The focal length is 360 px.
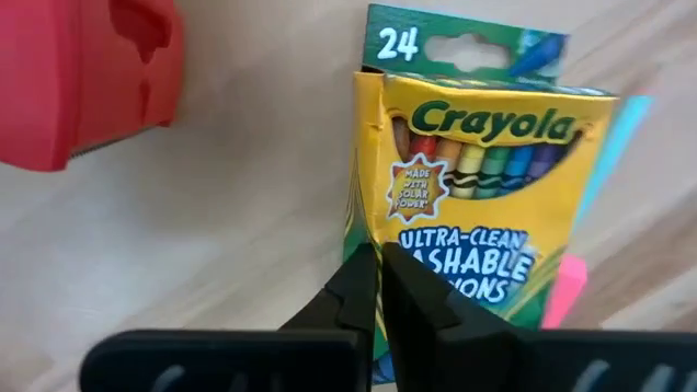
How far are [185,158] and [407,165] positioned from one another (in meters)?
0.076

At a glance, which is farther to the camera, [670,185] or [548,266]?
[670,185]

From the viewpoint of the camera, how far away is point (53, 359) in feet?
0.453

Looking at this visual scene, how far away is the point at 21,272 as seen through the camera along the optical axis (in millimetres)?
126

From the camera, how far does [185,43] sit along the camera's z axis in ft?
0.366

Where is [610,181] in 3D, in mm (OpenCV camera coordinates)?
(117, -7, 156)

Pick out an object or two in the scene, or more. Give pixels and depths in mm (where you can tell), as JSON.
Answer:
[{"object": "red tape dispenser", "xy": [87, 76]}, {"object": "yellow-and-green crayon box", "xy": [469, 185], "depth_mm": 112}]

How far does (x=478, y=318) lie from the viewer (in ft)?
0.201

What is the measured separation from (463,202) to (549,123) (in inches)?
1.41

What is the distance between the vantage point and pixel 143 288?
5.32 inches

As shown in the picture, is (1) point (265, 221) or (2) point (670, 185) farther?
(2) point (670, 185)

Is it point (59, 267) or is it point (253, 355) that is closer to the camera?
point (253, 355)

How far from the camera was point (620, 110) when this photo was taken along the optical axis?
14.3cm

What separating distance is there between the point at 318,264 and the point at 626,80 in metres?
0.145

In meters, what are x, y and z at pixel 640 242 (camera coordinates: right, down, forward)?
(0.143, 0.023, 0.170)

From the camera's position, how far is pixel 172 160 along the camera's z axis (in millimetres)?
122

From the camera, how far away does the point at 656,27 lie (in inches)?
5.38

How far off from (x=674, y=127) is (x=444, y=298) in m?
0.157
